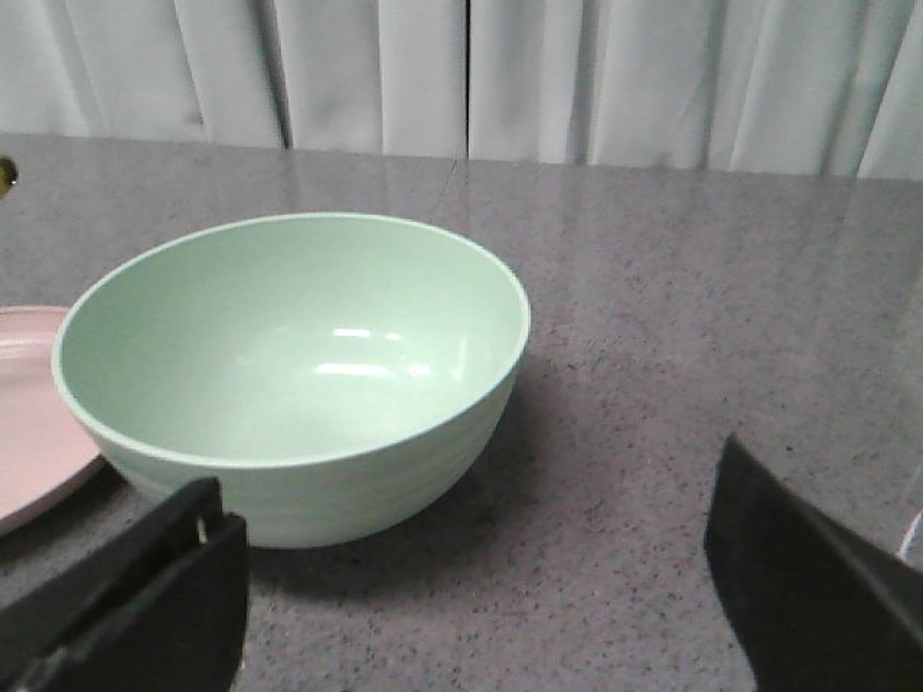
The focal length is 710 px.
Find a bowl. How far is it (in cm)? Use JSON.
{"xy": [319, 361], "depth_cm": 40.6}
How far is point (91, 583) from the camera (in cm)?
8.2
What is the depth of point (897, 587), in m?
0.077
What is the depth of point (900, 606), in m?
0.073
